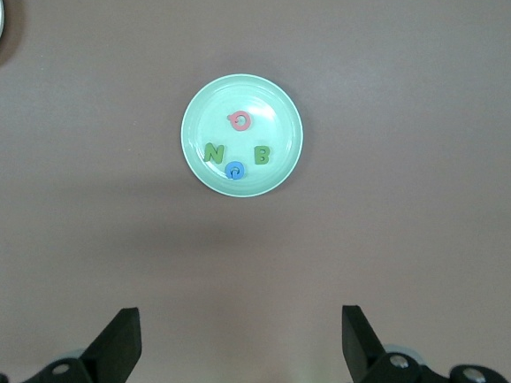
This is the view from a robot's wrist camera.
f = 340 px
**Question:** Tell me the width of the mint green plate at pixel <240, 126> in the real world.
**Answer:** Roughly 198 millimetres.

